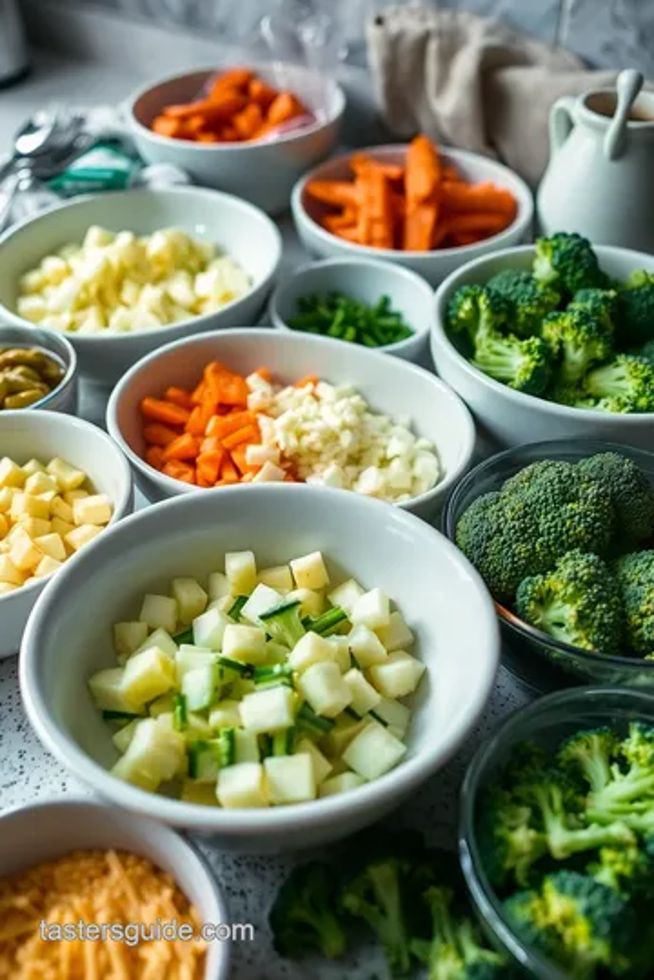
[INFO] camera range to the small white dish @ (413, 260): 102 cm.
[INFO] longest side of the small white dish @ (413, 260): 17 cm.
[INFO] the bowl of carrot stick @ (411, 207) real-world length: 17 cm.
